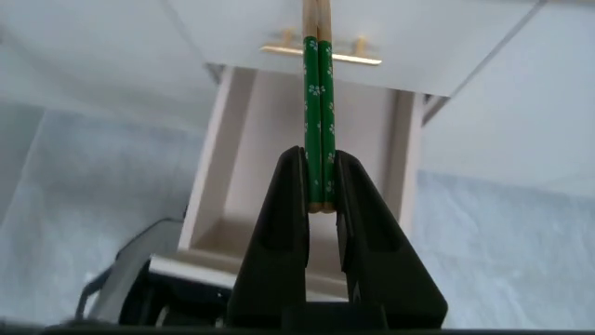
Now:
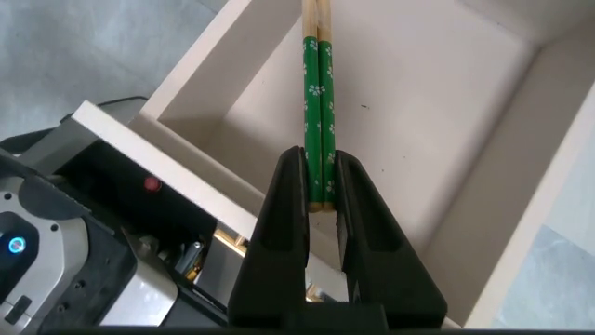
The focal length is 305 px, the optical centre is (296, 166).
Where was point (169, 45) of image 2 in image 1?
[162, 163]
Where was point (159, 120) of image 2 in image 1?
[191, 247]
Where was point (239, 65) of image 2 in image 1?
[219, 189]
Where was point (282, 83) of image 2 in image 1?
[249, 181]
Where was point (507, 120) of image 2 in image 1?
[394, 146]
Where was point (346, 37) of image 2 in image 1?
[277, 134]
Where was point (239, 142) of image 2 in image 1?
[239, 230]
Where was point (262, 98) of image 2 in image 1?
[241, 196]
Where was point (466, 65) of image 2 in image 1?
[359, 116]
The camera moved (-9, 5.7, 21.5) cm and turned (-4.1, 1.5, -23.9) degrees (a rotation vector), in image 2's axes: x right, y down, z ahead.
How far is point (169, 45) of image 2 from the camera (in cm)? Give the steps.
Same point in image 1: (162, 163)
Lens distortion: small
Without the rotation = (162, 163) rotated by (4.1, -1.5, 23.9) degrees = (169, 85)
Parallax in y = 85 - 45 = 40 px
Pixels from centre = 85 - 166 = -81 px
Depth = (focal length * move down - pixels from centre * move ahead) / parallax = (305 * 5.7 - (-81) * 21.5) / 40 = (1738.5 - (-1741.5)) / 40 = 3480 / 40 = 87.0 cm
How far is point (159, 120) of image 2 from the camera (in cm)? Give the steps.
Same point in image 1: (191, 247)
Lens distortion: small
Without the rotation = (191, 247) rotated by (4.1, -1.5, 23.9) degrees = (164, 175)
Parallax in y = 175 - 120 = 55 px
Pixels from centre = 175 - 166 = 9 px
Depth = (focal length * move down - pixels from centre * move ahead) / parallax = (305 * 5.7 - 9 * 21.5) / 55 = (1738.5 - 193.5) / 55 = 1545 / 55 = 28.1 cm
